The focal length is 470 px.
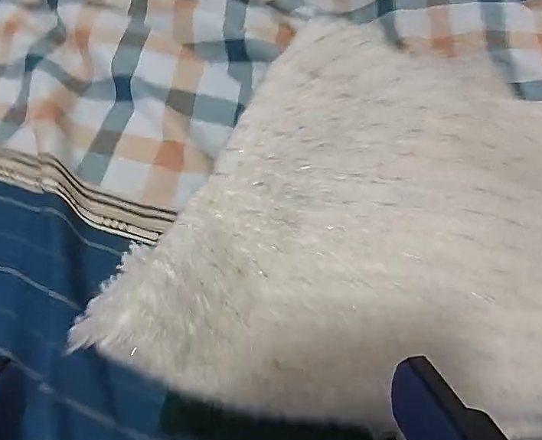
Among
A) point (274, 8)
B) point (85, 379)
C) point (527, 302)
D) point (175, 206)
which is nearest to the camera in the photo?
point (527, 302)

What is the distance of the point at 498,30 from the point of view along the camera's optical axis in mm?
505

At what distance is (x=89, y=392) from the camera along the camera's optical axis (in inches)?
12.06

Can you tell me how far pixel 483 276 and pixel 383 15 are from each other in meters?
0.45

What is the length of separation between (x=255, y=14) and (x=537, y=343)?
50.1cm

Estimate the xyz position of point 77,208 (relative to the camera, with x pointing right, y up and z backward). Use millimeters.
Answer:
(-177, 11, -409)

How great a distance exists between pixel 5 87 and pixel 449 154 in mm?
470

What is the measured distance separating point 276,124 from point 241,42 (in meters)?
0.31

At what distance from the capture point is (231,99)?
0.49 meters

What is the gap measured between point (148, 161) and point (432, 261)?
11.84 inches

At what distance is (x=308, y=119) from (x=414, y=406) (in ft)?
0.64

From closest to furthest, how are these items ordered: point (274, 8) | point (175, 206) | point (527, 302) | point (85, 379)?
1. point (527, 302)
2. point (85, 379)
3. point (175, 206)
4. point (274, 8)

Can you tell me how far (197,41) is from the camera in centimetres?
54.4

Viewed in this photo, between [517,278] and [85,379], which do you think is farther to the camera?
[85,379]

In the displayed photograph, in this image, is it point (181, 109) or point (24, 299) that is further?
point (181, 109)

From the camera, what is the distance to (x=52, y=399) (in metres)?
0.30

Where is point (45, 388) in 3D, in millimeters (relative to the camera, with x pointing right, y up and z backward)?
(-162, -125, -303)

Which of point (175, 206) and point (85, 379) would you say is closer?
point (85, 379)

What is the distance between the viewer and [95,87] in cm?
49.6

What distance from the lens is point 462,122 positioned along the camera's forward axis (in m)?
0.28

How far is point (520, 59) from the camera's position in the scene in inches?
19.35

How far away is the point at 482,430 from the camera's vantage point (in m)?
0.10

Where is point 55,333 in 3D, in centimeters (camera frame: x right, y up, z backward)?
(-16.4, -8.8, -32.8)
